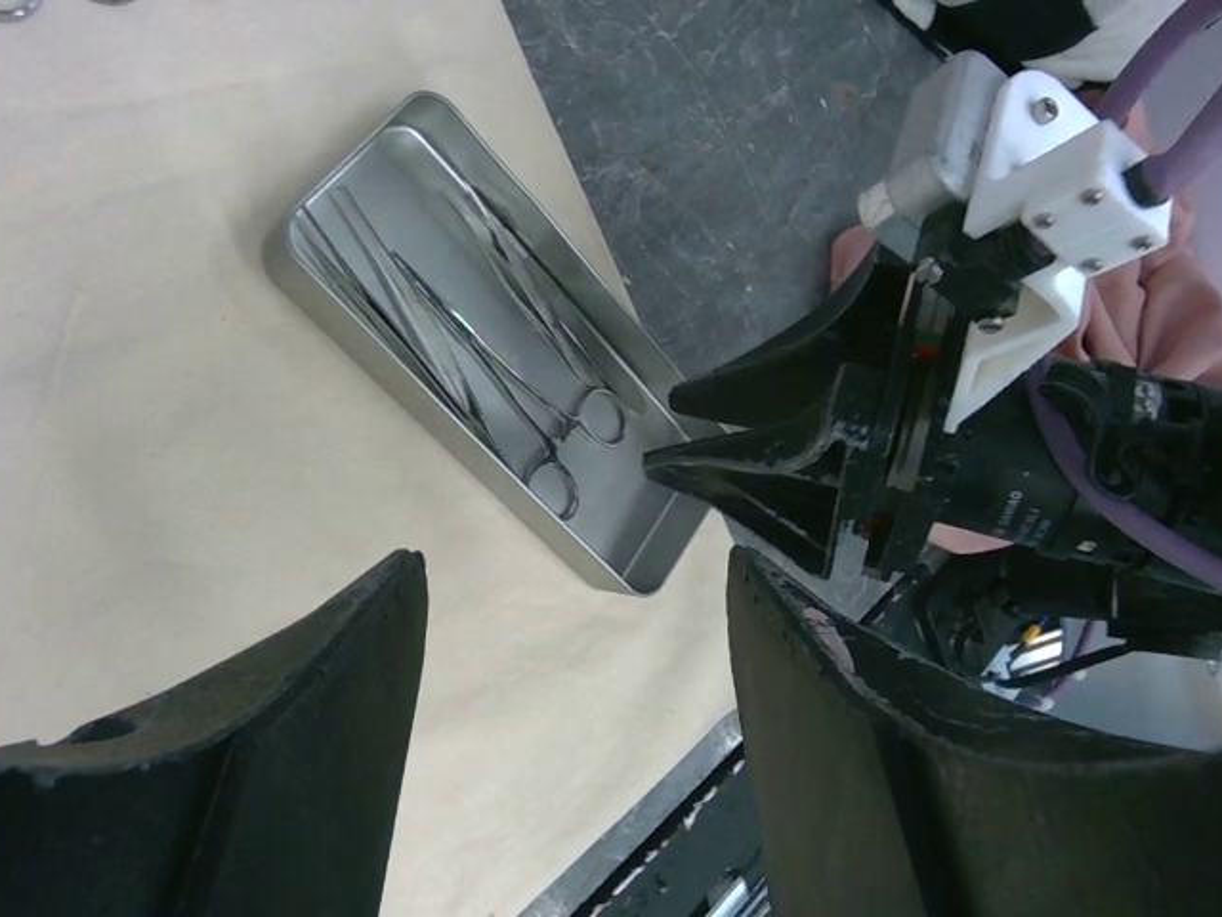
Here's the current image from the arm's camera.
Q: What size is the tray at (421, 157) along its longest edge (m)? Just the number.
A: 0.203
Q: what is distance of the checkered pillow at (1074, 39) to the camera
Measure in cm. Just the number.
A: 47.7
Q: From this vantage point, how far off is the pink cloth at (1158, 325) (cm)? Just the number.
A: 56.8
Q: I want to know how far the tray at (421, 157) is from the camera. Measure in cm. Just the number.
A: 32.0
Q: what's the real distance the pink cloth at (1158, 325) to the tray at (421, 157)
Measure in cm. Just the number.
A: 52.5
